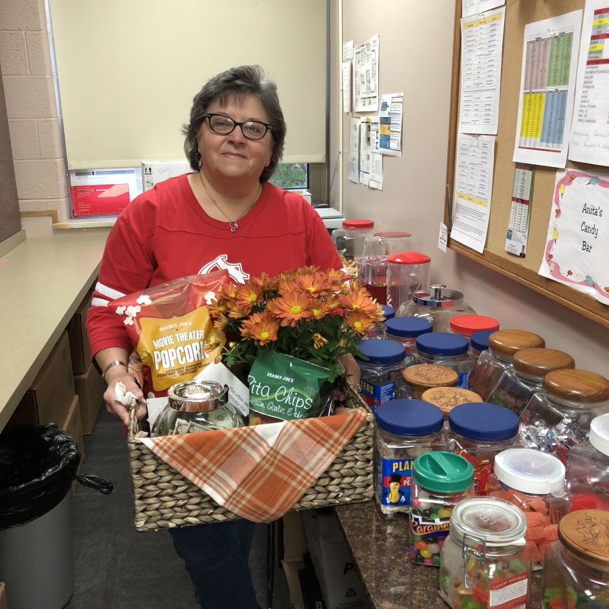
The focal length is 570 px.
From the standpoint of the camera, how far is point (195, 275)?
1.31 meters

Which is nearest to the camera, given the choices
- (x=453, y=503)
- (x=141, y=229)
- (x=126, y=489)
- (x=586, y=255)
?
(x=453, y=503)

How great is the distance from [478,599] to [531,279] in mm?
784

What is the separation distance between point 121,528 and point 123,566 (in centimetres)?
23

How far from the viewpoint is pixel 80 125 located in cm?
331

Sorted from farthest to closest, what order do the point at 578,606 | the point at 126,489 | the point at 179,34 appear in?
the point at 179,34, the point at 126,489, the point at 578,606

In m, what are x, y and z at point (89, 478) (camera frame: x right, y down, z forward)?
(-0.72, 0.58, 1.89)

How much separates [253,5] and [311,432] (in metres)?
3.14

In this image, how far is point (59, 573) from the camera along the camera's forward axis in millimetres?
1868

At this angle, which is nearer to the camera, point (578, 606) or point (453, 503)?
point (578, 606)

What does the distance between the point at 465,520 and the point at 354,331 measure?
371 mm

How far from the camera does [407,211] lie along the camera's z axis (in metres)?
2.21

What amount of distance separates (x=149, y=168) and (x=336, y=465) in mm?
2677

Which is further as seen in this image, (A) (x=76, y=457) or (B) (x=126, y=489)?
(B) (x=126, y=489)

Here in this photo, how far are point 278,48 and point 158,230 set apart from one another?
2460 millimetres

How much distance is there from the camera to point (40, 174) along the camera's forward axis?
330cm

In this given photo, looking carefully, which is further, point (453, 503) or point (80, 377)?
point (80, 377)

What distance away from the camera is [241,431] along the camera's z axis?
0.89 m

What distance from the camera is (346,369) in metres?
1.20

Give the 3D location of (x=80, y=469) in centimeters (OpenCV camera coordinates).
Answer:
(-106, 78, 267)

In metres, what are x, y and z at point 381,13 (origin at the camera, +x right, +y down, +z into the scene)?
(0.32, -1.22, 2.38)

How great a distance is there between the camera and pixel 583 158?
1090mm

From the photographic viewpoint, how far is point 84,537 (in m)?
2.25
